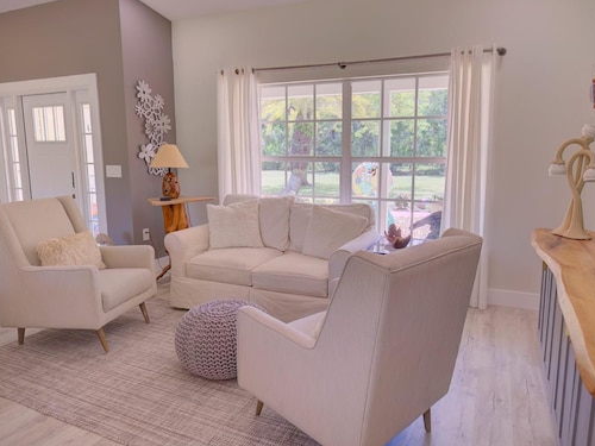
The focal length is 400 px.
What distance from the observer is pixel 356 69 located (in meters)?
3.61

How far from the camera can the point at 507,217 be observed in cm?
325

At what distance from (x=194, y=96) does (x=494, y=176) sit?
315 centimetres

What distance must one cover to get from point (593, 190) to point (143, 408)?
326 centimetres

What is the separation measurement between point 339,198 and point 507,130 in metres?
1.56

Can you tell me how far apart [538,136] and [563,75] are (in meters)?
0.47

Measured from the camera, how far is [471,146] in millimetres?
3158

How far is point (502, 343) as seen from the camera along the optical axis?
269 cm

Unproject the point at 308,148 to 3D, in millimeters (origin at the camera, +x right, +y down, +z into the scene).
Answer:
(117, -748, 3995)

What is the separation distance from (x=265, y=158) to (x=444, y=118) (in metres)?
1.81

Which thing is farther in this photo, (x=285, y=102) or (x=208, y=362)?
(x=285, y=102)

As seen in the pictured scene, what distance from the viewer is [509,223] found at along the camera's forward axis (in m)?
3.24

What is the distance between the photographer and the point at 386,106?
357 centimetres

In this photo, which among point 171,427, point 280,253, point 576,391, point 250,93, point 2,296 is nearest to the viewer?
point 576,391

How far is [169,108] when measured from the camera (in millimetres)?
4456

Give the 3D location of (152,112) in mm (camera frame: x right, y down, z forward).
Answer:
(-1487, -1145, 4208)

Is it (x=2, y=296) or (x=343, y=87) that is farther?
(x=343, y=87)

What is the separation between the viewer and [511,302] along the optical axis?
3.33 meters

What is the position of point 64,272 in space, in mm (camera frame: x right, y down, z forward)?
(-1421, 304, 2540)

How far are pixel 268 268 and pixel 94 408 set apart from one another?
136 centimetres

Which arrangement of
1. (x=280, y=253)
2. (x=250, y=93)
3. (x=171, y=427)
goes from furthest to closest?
1. (x=250, y=93)
2. (x=280, y=253)
3. (x=171, y=427)

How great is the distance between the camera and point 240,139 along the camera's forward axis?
4128 millimetres

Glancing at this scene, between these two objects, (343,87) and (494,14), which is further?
(343,87)
